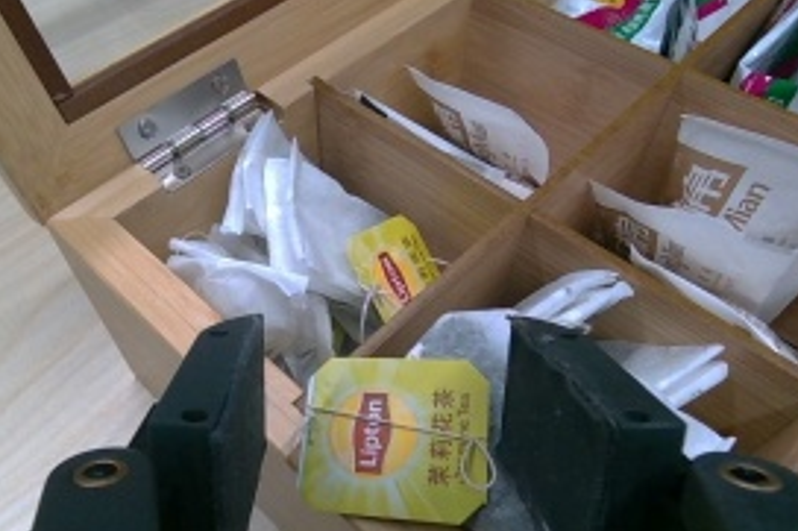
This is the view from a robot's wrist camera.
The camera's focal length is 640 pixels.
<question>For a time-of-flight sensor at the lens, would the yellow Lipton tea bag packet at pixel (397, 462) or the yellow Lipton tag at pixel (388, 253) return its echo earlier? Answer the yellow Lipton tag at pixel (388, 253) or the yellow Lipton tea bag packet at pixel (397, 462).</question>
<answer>the yellow Lipton tea bag packet</answer>
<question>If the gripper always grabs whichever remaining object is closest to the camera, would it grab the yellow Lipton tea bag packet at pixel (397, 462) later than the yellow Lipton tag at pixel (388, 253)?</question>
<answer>no</answer>
